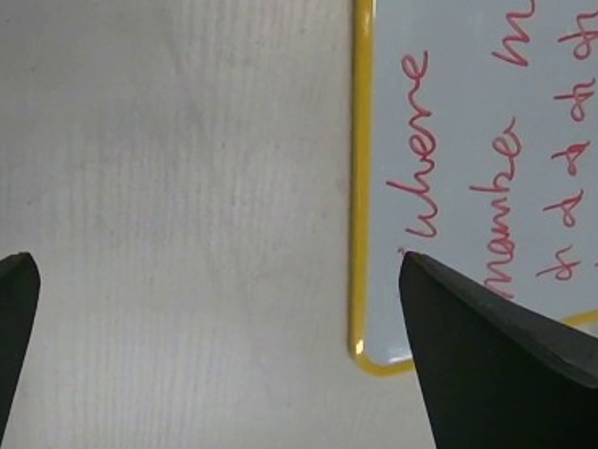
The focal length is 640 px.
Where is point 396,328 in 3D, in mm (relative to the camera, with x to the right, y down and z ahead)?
(43, 47, 302)

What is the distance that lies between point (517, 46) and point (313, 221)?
0.107m

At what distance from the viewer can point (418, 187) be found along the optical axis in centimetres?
27.3

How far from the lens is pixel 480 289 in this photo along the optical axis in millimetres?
124

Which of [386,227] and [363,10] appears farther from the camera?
[386,227]

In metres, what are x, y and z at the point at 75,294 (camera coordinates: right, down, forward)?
(-0.086, 0.027, 0.237)

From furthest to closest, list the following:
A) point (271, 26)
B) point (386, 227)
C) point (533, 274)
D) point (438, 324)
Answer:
point (533, 274), point (386, 227), point (271, 26), point (438, 324)

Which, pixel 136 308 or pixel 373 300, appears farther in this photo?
pixel 373 300

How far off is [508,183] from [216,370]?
0.494 ft

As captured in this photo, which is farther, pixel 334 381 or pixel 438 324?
pixel 334 381

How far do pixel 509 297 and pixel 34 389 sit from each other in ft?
0.720

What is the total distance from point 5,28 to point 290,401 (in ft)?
0.661

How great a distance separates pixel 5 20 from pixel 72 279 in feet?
0.318

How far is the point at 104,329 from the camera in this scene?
248mm

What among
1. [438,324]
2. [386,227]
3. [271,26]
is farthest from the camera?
[386,227]

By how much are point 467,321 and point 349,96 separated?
0.481ft

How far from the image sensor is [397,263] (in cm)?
28.6

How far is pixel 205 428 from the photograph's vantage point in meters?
0.289

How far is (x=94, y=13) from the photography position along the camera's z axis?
0.646 ft

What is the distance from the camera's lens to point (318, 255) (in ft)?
0.888

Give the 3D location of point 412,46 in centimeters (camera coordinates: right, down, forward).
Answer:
(4.2, -6.8, 24.4)

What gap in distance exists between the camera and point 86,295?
0.784 ft

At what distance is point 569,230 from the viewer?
0.316 metres
